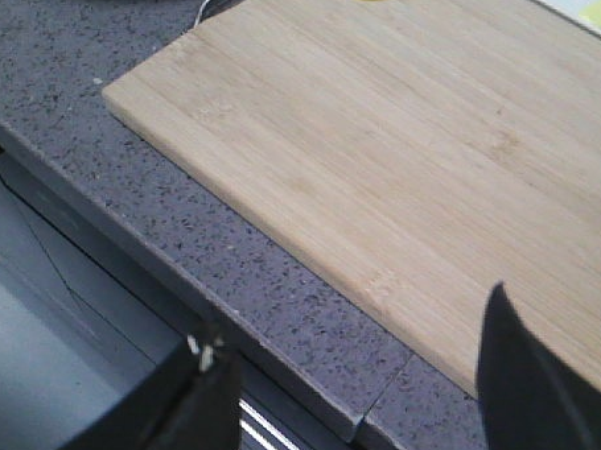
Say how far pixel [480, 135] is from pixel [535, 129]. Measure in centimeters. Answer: 3.3 centimeters
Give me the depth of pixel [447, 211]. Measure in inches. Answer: 12.9 inches
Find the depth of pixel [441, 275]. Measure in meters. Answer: 0.309 meters
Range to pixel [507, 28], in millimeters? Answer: 397 millimeters
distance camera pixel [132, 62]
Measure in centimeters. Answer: 39.1 centimeters
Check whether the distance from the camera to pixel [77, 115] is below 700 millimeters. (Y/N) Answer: Y
